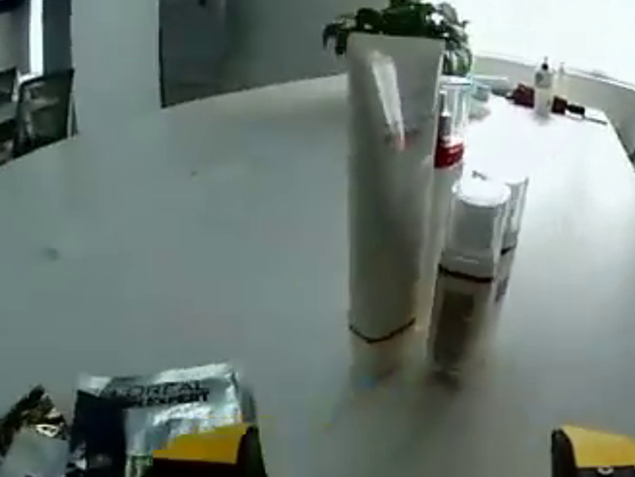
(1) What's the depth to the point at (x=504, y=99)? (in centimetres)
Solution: 130.7 cm
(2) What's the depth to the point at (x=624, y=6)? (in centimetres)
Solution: 150.9 cm
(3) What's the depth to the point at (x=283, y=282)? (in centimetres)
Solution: 32.8 cm
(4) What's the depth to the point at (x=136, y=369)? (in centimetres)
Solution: 24.3 cm
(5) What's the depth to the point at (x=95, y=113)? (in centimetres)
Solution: 240.9 cm
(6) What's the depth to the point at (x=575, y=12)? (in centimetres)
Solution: 169.9 cm
